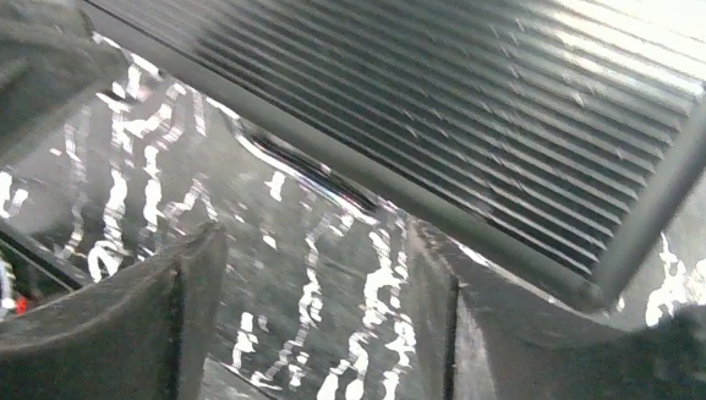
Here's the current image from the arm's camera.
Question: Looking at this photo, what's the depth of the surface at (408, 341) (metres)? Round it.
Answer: Its depth is about 0.29 m.

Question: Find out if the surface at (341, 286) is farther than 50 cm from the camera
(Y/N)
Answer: N.

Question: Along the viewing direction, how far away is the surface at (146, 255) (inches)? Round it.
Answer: Somewhere near 15 in.

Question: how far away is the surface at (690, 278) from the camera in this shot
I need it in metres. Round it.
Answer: I'd estimate 0.23 m.

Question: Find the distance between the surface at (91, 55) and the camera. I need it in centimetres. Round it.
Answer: I'd estimate 19 cm.

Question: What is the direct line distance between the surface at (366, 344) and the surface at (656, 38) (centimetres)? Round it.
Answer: Approximately 21 cm.

